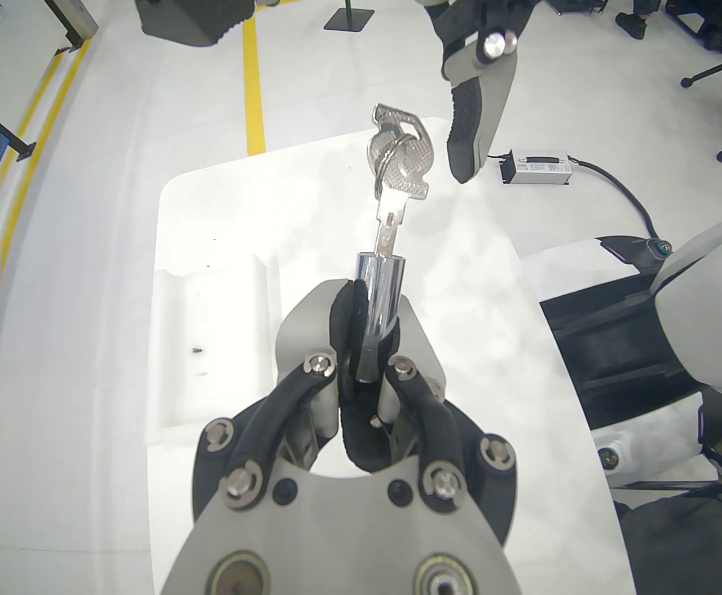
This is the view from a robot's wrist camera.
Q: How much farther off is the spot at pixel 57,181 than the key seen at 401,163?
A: 1.44 metres farther.
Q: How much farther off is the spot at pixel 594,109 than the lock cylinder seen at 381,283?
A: 1.17 metres farther.
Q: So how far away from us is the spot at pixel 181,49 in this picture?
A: 1.88 metres from the camera.
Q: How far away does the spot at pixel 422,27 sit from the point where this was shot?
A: Its depth is about 1.67 metres.
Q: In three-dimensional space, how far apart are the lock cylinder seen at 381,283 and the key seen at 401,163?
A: That's roughly 0.04 metres.
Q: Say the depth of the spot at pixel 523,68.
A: 1.44 metres from the camera.
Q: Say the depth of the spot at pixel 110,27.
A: Somewhere near 2.29 metres.
